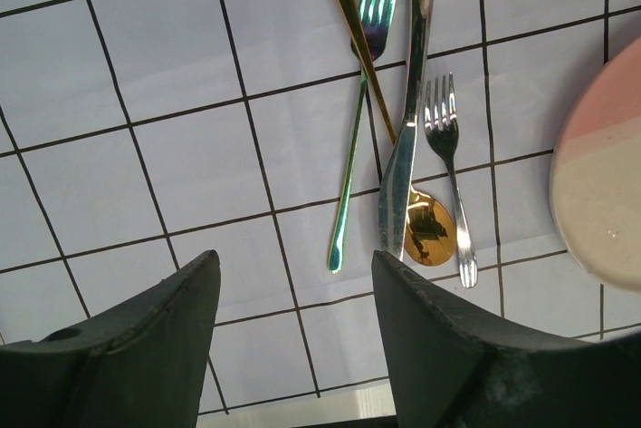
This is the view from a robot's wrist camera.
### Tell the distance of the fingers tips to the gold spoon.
170 mm

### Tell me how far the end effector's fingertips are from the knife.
156 mm

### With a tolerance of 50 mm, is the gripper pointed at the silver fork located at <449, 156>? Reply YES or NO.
NO

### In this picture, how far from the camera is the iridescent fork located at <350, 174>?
280 mm

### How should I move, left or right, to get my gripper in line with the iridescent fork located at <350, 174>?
right

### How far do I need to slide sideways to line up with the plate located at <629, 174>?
right by 243 mm

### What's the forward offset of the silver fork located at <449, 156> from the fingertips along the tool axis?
125 mm

